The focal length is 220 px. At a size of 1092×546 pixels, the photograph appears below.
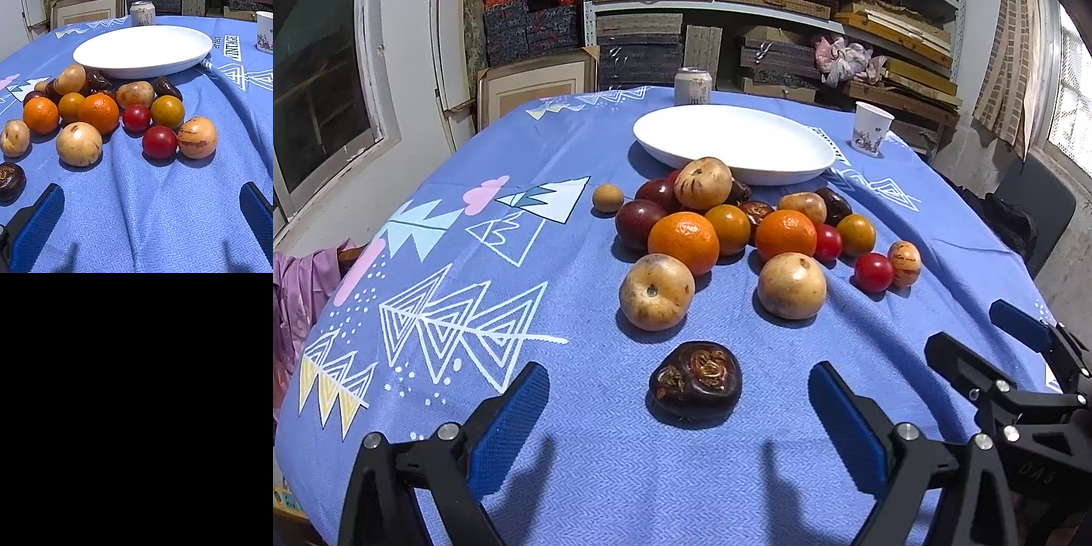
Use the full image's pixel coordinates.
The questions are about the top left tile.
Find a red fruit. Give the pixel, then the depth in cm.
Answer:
(159, 142), 19.3 cm

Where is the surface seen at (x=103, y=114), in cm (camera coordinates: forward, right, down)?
(22.0, -3.4, -2.2)

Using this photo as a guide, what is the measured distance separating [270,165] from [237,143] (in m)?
0.046

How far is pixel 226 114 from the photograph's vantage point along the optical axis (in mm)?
241

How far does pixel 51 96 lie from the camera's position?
283 mm

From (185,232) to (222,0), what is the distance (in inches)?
58.21

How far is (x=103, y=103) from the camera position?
223 millimetres

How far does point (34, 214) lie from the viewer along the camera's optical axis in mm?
83

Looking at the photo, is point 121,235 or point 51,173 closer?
point 121,235

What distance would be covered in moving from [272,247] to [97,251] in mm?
118

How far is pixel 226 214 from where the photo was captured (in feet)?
0.494

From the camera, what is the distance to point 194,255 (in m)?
0.130

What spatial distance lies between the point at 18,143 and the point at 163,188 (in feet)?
0.529

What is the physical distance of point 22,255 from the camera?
0.218 ft

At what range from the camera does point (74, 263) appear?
134 mm

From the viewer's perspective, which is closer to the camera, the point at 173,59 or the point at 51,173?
the point at 51,173

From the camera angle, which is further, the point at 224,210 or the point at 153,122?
the point at 153,122

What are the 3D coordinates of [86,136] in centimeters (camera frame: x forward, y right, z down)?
(19.8, -4.7, 0.0)
